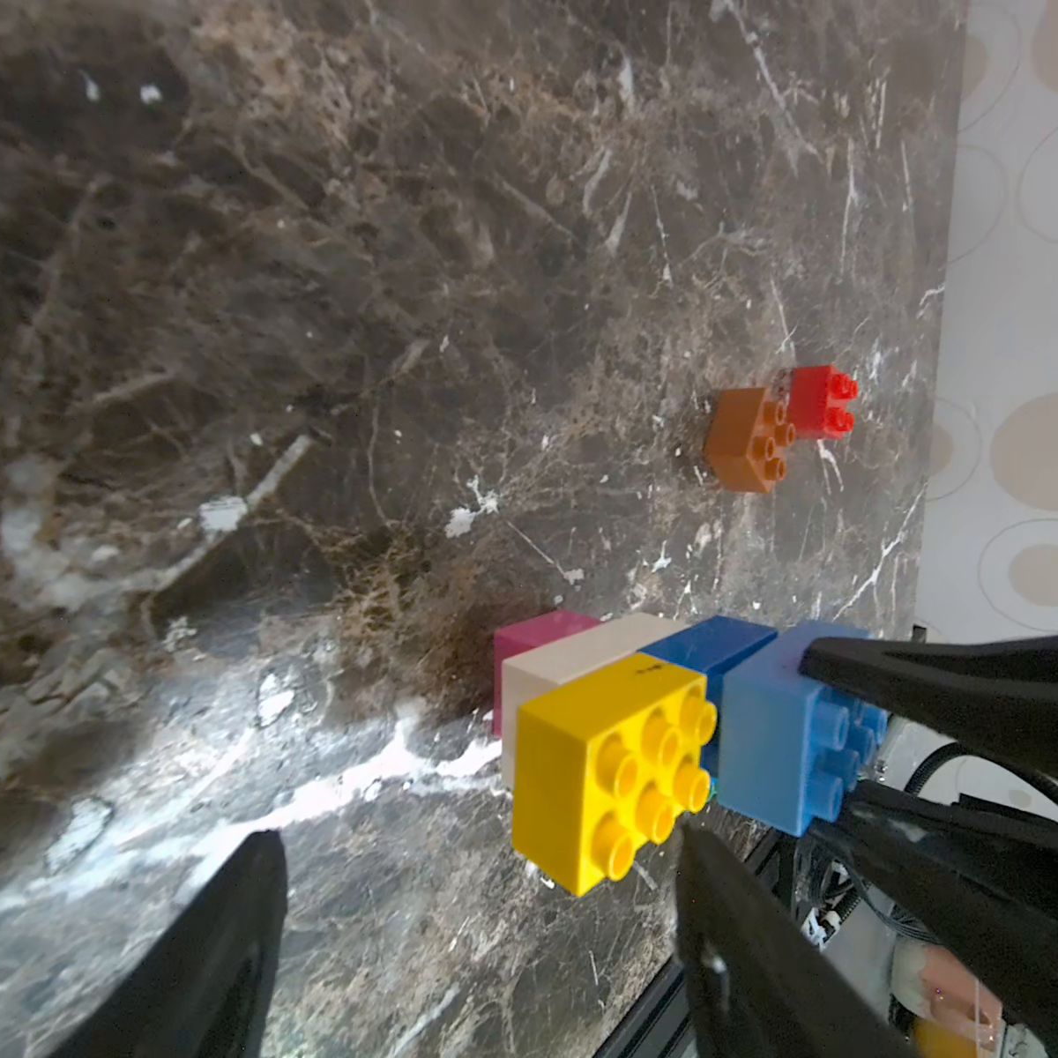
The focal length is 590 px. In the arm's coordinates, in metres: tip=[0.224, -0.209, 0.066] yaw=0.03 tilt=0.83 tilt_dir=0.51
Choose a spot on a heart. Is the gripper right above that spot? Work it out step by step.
Heart: pixel (564, 661)
Going straight down, the gripper lands at: (306, 741)
Offset right in the image ≈ 0.053 m
Offset up in the image ≈ 0.013 m
Image right, in the arm's axes = (cos(yaw), sin(yaw)) = (cos(0.03), sin(0.03)) = (1.000, 0.030)
Image up, in the arm's axes = (-sin(yaw), cos(yaw)) = (-0.030, 1.000)
Move = offset right × image right + offset up × image up = 0.053 × (1.000, 0.030) + 0.013 × (-0.030, 1.000) = (0.053, 0.015) m
Goal = tip + move = (0.224, -0.209) + (0.053, 0.015) = (0.277, -0.194) m
Distance to move = √(0.053² + 0.015²) = 0.055 m
Lined up (within 0.02 m)? 0.055 ≥ 0.02, so no
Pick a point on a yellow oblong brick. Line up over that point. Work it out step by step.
Yellow oblong brick: pixel (610, 769)
Going straight down, the gripper lands at: (306, 741)
Offset right in the image ≈ 0.035 m
Offset up in the image ≈ 0.003 m
Image right, in the arm's axes = (cos(yaw), sin(yaw)) = (cos(0.03), sin(0.03)) = (1.000, 0.030)
Image up, in the arm's axes = (-sin(yaw), cos(yaw)) = (-0.030, 1.000)
Move = offset right × image right + offset up × image up = 0.035 × (1.000, 0.030) + 0.003 × (-0.030, 1.000) = (0.035, 0.004) m
Goal = tip + move = (0.224, -0.209) + (0.035, 0.004) = (0.259, -0.205) m
Distance to move = √(0.035² + 0.004²) = 0.035 m
Already lined up (within 0.02 m)? 0.035 ≥ 0.02, so no
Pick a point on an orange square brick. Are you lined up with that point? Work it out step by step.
Orange square brick: pixel (747, 440)
Going straight down, the gripper lands at: (306, 741)
Offset right in the image ≈ 0.189 m
Offset up in the image ≈ 0.066 m
Image right, in the arm's axes = (cos(yaw), sin(yaw)) = (cos(0.03), sin(0.03)) = (1.000, 0.030)
Image up, in the arm's axes = (-sin(yaw), cos(yaw)) = (-0.030, 1.000)
Move = offset right × image right + offset up × image up = 0.189 × (1.000, 0.030) + 0.066 × (-0.030, 1.000) = (0.187, 0.072) m
Goal = tip + move = (0.224, -0.209) + (0.187, 0.072) = (0.411, -0.137) m
Distance to move = √(0.187² + 0.072²) = 0.200 m
Lined up (within 0.02 m)? 0.200 ≥ 0.02, so no
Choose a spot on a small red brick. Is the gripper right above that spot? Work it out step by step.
Small red brick: pixel (823, 398)
Going straight down, the gripper lands at: (306, 741)
Offset right in the image ≈ 0.280 m
Offset up in the image ≈ 0.087 m
Image right, in the arm's axes = (cos(yaw), sin(yaw)) = (cos(0.03), sin(0.03)) = (1.000, 0.030)
Image up, in the arm's axes = (-sin(yaw), cos(yaw)) = (-0.030, 1.000)
Move = offset right × image right + offset up × image up = 0.280 × (1.000, 0.030) + 0.087 × (-0.030, 1.000) = (0.277, 0.095) m
Goal = tip + move = (0.224, -0.209) + (0.277, 0.095) = (0.501, -0.114) m
Distance to move = √(0.277² + 0.095²) = 0.293 m
Lined up (within 0.02 m)? 0.293 ≥ 0.02, so no
